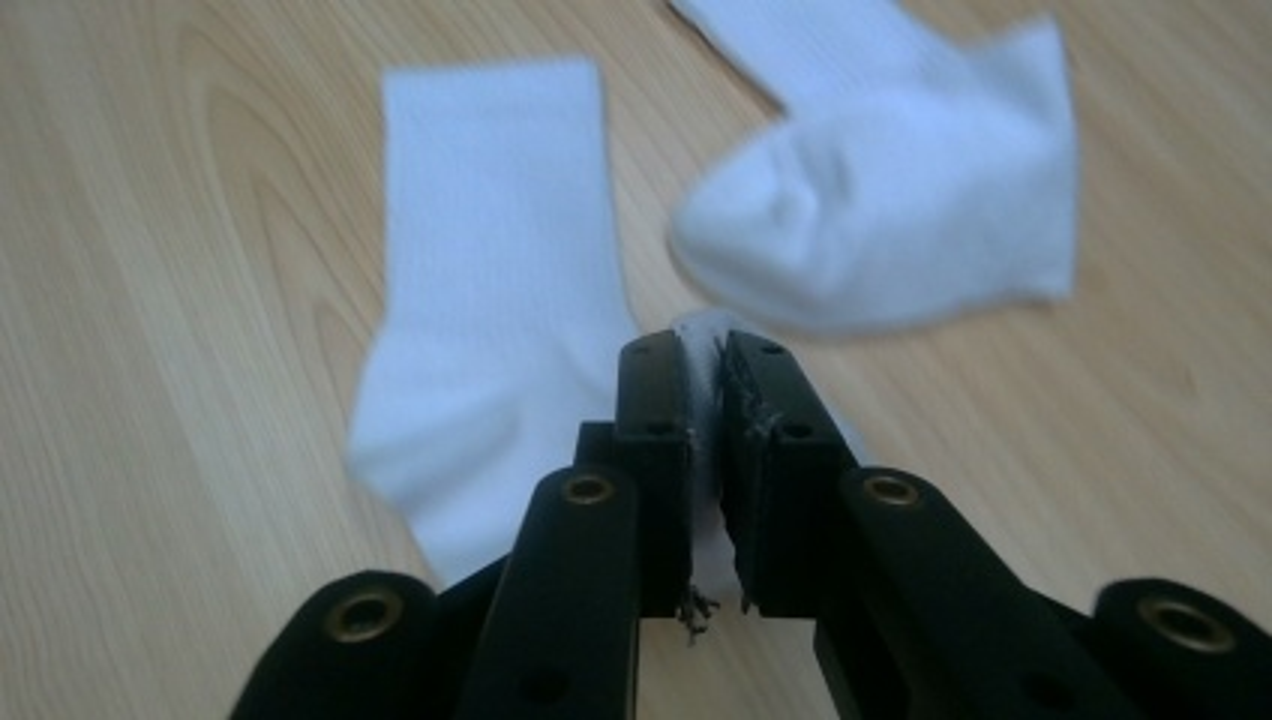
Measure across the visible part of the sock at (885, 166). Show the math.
Actual size ≈ 12.2 cm
Edges: (718, 166), (1075, 166)
Size in pixels = 1075 − 718 = 357 px
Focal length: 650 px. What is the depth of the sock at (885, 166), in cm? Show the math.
Distance = focal length × actual size ÷ size in pixels = 650 × 12.2 ÷ 357 = 22.2 cm
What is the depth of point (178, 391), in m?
0.18
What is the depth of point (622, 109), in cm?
22.7
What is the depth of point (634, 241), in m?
0.21
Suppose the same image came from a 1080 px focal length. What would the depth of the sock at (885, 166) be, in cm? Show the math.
Distance = focal length × actual size ÷ size in pixels = 1080 × 12.2 ÷ 357 = 36.9 cm
